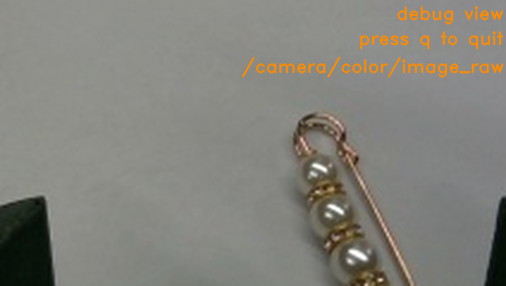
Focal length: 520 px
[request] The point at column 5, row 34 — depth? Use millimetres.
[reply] 172mm.
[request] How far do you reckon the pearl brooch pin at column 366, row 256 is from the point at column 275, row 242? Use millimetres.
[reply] 23mm.
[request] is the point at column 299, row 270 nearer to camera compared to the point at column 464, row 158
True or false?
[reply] True.
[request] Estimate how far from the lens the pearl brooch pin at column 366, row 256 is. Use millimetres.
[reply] 123mm.
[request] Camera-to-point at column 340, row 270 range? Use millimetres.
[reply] 124mm.
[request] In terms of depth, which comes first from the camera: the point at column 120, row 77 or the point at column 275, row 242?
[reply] The point at column 275, row 242.
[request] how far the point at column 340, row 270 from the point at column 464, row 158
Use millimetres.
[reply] 53mm.
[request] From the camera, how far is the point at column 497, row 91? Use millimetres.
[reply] 164mm.
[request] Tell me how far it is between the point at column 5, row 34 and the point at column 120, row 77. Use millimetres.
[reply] 45mm.
